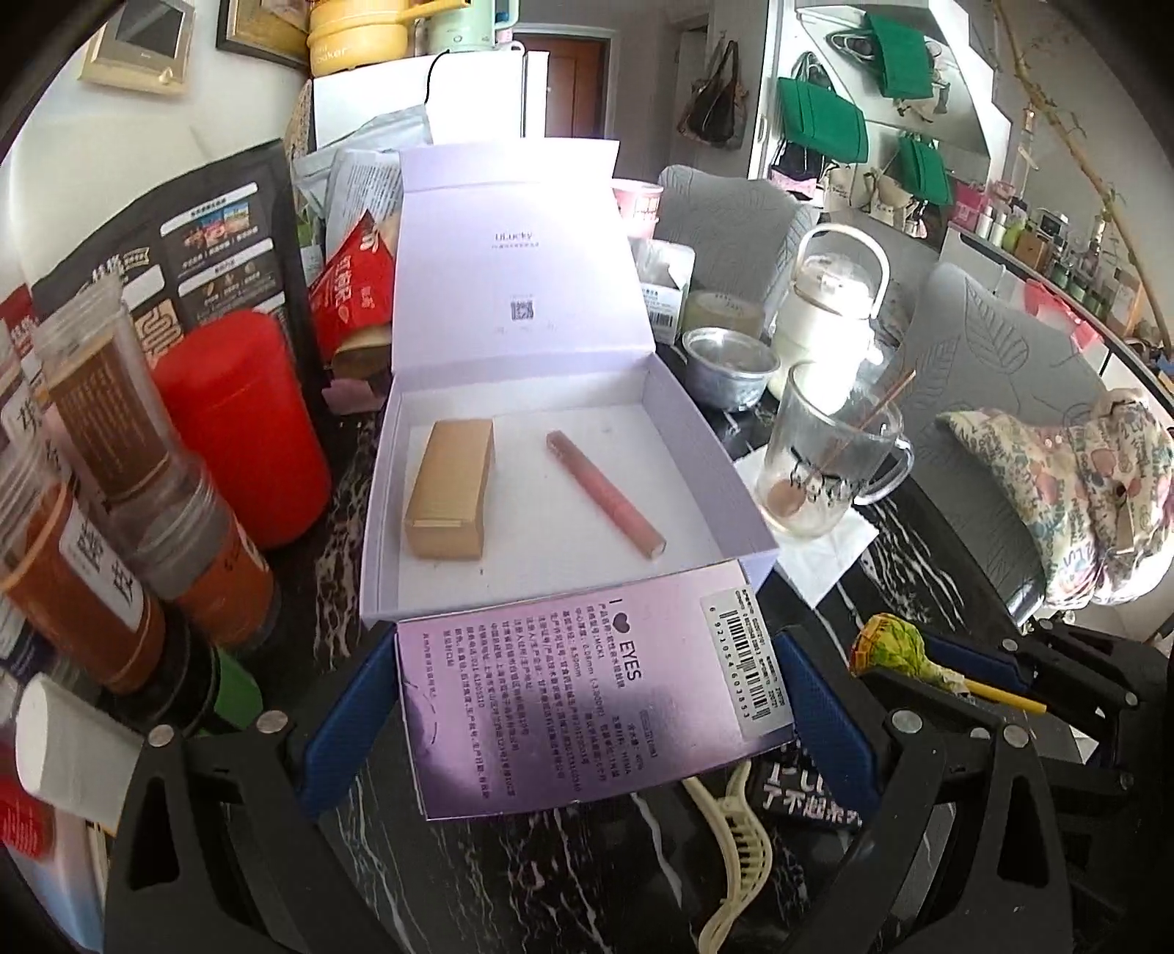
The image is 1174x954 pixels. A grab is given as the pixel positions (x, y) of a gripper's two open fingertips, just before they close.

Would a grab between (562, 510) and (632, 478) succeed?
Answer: Yes

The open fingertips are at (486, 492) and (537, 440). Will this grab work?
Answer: No

